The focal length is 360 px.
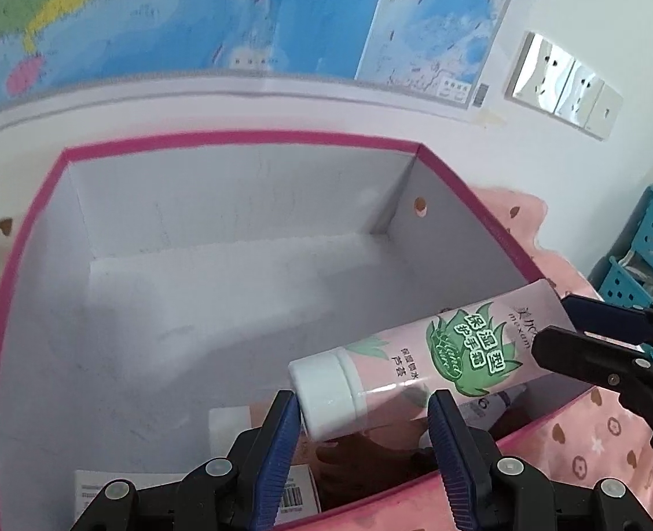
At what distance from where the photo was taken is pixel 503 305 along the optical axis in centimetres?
14.8

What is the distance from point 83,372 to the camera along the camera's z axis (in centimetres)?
19.1

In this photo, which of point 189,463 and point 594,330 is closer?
point 594,330

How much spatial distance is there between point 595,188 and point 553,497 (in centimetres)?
62.6

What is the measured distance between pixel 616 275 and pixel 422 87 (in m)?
0.724

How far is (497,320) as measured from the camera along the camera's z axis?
141mm

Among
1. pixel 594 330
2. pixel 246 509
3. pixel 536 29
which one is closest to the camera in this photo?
pixel 246 509

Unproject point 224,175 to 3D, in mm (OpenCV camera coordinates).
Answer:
(-77, -69, 257)

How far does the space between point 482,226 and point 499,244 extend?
0.021 m

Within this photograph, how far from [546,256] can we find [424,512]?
1.268 feet

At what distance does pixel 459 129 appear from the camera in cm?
34.0

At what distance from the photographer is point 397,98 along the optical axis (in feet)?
0.974

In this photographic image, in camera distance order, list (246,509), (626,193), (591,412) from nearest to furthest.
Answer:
(246,509)
(591,412)
(626,193)

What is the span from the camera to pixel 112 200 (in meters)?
0.232

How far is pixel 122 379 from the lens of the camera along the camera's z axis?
0.643 ft

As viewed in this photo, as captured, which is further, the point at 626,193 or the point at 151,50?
the point at 626,193

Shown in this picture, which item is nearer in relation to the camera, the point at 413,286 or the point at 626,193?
the point at 413,286

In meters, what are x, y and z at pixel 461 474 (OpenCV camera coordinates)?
(0.031, 0.049, 0.069)

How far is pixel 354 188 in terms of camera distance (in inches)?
12.07

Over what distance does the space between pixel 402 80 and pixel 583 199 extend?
1.399 feet

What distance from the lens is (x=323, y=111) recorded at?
288mm

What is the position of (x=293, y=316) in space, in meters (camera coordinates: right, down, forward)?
(-0.024, 0.037, 0.261)

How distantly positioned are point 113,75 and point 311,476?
0.286 m
